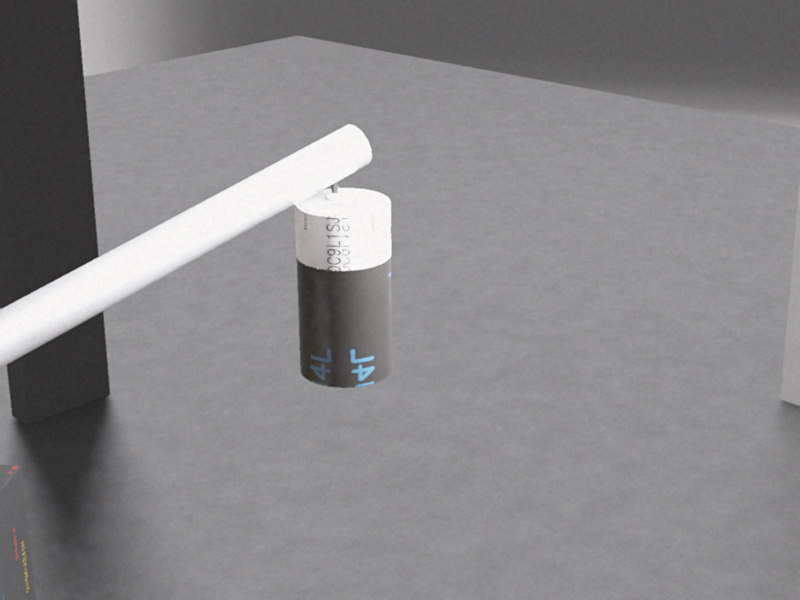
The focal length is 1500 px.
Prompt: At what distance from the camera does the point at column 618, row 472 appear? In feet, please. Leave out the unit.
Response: 9.0

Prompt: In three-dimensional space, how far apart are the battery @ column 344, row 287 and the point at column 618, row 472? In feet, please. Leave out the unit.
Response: 7.9

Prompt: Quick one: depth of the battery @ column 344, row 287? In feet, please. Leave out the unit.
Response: 1.3

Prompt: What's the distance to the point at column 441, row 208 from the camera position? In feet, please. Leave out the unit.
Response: 14.0

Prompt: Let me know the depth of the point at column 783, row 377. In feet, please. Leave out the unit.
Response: 9.9

